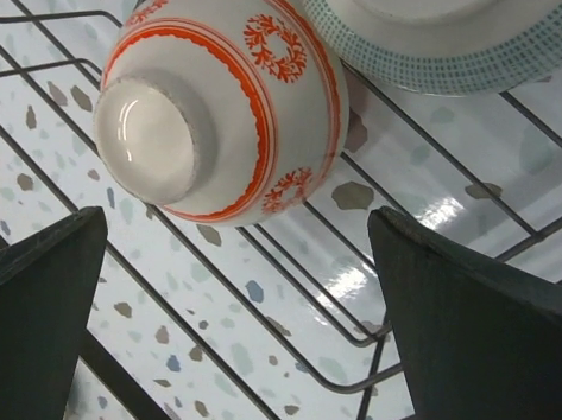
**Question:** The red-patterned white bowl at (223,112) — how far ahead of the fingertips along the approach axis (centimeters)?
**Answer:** Around 3.4cm.

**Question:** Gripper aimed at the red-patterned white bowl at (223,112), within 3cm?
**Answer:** Yes.

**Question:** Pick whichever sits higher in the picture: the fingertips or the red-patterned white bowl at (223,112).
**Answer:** The red-patterned white bowl at (223,112).

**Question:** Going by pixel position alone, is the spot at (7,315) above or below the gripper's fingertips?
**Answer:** Below.

